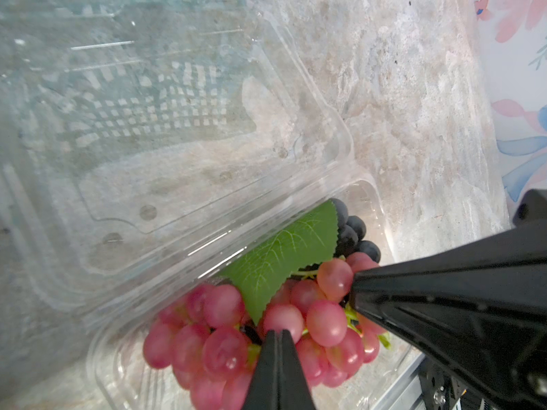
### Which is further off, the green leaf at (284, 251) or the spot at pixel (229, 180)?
the spot at pixel (229, 180)

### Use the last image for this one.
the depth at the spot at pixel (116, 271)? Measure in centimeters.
approximately 12.8 cm

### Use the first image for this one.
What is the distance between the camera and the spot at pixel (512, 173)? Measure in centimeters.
approximately 43.8 cm

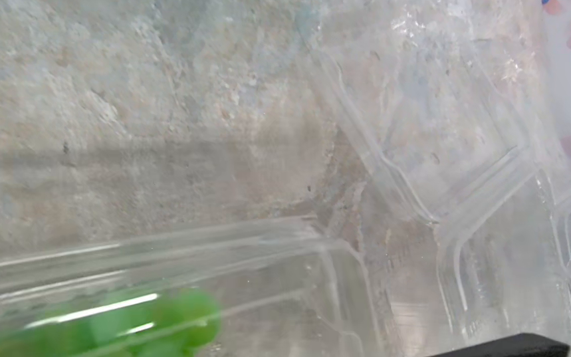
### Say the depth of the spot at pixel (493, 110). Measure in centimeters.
approximately 47.0 cm

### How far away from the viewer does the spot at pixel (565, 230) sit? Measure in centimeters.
approximately 58.1 cm

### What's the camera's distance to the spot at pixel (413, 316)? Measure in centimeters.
approximately 32.2 cm

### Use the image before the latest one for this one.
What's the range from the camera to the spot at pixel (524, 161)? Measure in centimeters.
approximately 42.0 cm

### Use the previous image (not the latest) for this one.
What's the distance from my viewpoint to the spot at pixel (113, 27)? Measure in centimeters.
approximately 13.6 cm

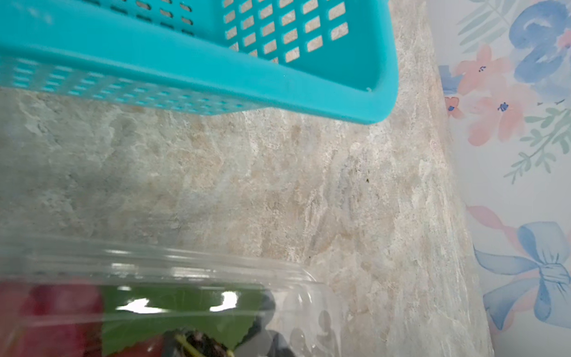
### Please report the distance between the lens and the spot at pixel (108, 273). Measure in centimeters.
approximately 14.3 cm

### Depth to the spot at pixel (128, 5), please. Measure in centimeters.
approximately 16.9 cm

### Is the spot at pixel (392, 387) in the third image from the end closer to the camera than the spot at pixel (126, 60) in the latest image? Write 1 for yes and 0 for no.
0

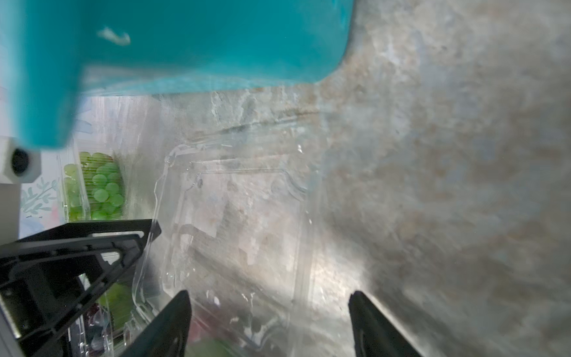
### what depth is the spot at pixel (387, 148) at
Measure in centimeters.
approximately 9.7 cm

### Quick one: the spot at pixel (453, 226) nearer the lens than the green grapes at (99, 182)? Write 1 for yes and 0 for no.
1

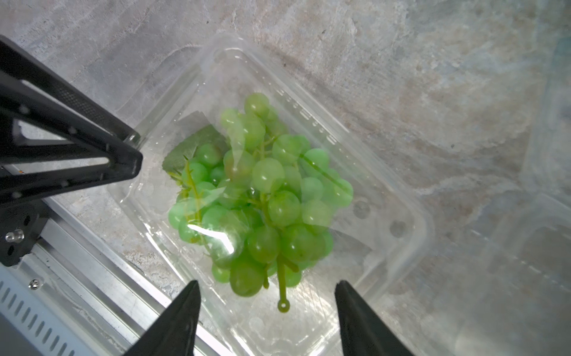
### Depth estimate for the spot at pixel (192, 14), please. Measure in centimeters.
approximately 20.9 cm

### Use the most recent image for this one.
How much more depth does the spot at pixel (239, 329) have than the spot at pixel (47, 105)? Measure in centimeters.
approximately 9.2 cm

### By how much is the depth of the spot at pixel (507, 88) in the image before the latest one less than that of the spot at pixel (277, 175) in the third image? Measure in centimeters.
17.0 cm

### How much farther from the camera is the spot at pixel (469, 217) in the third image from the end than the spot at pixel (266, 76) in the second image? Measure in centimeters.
33.3 cm

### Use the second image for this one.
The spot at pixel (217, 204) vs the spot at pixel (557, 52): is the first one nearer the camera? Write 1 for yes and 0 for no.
1

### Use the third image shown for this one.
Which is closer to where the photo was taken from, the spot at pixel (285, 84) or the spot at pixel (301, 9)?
the spot at pixel (285, 84)

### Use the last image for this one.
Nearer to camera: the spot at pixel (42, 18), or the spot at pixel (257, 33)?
the spot at pixel (257, 33)

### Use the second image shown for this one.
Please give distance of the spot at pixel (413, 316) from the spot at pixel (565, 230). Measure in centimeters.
approximately 34.0 cm

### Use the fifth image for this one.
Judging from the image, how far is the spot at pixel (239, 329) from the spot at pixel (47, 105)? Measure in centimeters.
approximately 20.6 cm

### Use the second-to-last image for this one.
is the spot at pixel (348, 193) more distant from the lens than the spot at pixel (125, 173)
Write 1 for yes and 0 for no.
0

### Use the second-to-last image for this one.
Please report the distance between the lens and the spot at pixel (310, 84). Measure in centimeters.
approximately 11.8 cm

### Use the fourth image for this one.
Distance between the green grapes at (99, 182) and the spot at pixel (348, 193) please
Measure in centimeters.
approximately 41.4 cm

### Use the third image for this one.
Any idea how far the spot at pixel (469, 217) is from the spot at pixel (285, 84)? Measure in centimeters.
approximately 57.6 cm

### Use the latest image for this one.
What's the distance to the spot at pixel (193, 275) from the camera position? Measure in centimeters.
approximately 19.7 cm

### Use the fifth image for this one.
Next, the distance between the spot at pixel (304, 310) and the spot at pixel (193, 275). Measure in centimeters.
approximately 11.0 cm

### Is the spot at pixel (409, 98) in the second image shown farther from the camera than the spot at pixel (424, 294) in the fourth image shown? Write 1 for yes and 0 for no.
1

